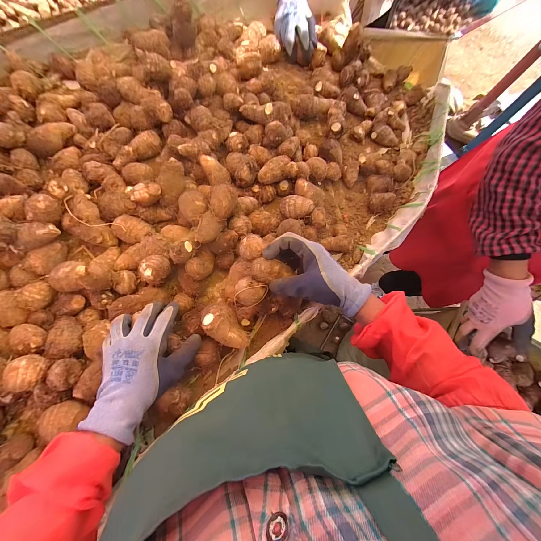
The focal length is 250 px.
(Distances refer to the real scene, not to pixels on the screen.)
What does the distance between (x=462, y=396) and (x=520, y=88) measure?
2629mm

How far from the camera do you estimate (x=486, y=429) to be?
22.1 cm

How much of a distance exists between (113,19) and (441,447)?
0.930 metres

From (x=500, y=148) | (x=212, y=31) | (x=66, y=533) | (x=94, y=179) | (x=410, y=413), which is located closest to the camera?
(x=410, y=413)

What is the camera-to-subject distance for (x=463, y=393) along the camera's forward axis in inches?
11.12

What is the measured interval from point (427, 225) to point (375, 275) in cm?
88.7

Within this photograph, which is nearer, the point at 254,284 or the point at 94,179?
the point at 254,284

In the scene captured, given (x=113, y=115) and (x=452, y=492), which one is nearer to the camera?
(x=452, y=492)

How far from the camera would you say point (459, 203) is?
62.3 centimetres

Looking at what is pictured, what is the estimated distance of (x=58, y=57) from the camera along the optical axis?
52.7 centimetres

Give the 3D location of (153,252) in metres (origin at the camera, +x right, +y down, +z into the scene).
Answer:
(-0.191, -0.029, 0.401)

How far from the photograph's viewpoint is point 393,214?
21.37 inches

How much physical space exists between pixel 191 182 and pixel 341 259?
1.119 ft

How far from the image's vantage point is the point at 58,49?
20.81 inches

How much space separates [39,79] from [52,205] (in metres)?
0.353

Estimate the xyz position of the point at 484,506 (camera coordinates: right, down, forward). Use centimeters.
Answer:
(12.3, 13.6, 14.2)

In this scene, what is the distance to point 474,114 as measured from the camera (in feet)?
6.188

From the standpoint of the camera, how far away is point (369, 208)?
0.542 meters

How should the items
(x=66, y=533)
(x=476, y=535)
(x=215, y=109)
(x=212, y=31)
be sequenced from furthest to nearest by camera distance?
(x=212, y=31)
(x=215, y=109)
(x=66, y=533)
(x=476, y=535)

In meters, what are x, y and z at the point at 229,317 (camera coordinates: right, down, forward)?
(-0.063, 0.072, 0.374)

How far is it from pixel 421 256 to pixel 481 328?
1.303ft

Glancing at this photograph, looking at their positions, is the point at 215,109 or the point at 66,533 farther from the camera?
the point at 215,109

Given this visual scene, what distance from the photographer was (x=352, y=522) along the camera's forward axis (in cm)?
13.6
